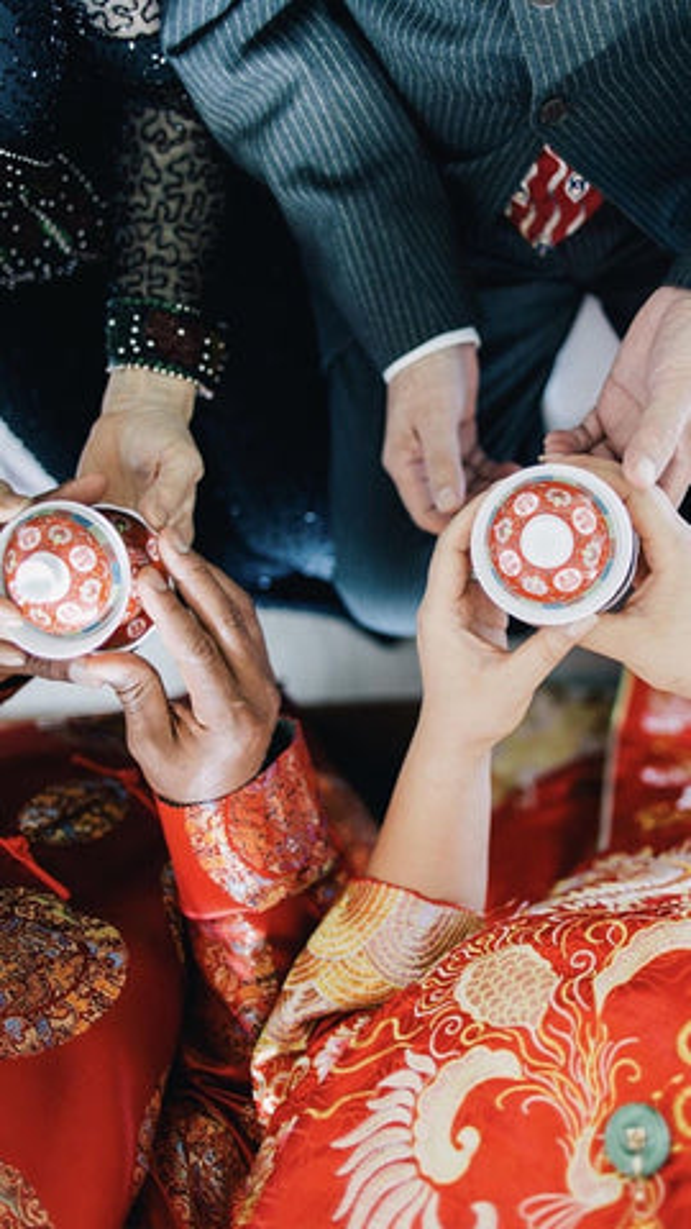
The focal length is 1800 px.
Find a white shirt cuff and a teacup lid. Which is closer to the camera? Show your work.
White shirt cuff: at (431, 349), depth ~ 134.6 cm
Teacup lid: at (554, 544), depth ~ 109.9 cm
Compare the depths: 109.9 < 134.6
Answer: teacup lid
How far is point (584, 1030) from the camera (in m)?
1.007
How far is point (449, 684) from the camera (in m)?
1.175
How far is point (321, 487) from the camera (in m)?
1.564
